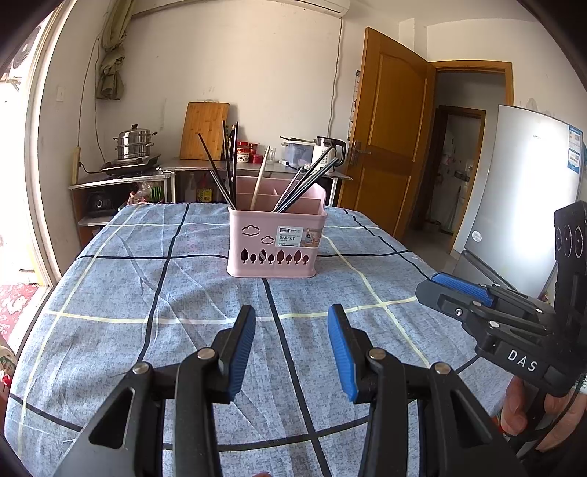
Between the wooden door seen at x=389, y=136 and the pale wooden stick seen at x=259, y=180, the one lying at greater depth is the wooden door.
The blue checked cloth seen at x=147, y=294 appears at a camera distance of 26.8 cm.
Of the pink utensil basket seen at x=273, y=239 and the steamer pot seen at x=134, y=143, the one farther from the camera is the steamer pot.
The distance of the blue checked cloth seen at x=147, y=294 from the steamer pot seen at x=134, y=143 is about 125.5 cm.
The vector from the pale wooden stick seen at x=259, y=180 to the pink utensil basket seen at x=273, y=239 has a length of 9.1 cm.
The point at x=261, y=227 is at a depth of 31.8 cm.
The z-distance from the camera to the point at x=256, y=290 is 32.0 cm.
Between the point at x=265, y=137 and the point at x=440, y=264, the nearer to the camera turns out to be the point at x=265, y=137.
